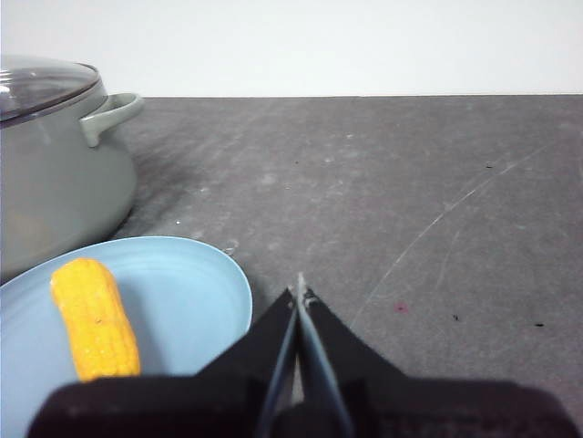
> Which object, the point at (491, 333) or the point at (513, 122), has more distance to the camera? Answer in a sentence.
The point at (513, 122) is deeper.
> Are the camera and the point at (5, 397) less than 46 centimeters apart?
yes
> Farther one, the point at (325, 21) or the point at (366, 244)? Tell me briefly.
Farther: the point at (325, 21)
